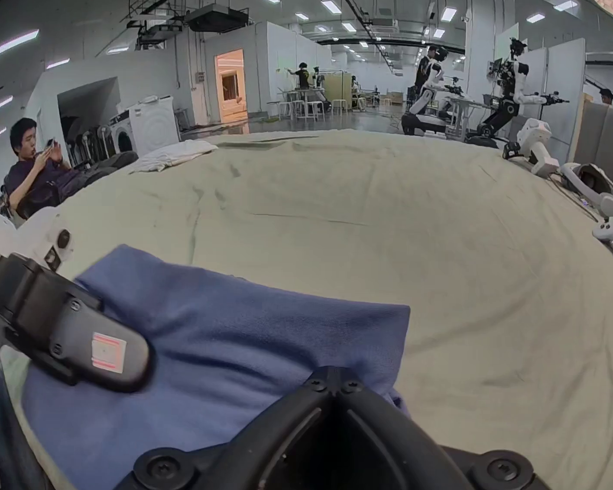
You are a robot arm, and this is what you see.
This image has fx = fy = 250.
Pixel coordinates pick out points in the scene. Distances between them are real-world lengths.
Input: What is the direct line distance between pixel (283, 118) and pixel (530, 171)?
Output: about 5.865 m
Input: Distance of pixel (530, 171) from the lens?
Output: about 0.534 m
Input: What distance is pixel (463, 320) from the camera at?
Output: about 0.157 m
